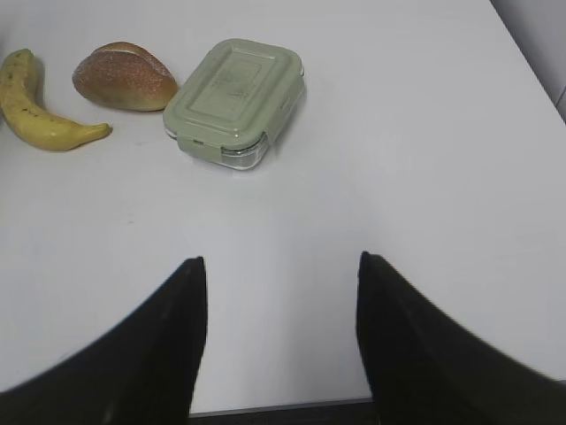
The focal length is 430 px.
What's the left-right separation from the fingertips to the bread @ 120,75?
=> 158 mm left.
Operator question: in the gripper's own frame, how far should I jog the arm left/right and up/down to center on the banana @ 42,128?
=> 237 mm left, 48 mm down.
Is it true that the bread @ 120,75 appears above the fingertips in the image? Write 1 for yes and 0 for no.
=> 1.
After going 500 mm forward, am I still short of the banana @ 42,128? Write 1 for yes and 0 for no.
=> 0
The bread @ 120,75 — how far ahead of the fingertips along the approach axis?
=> ~364 mm.
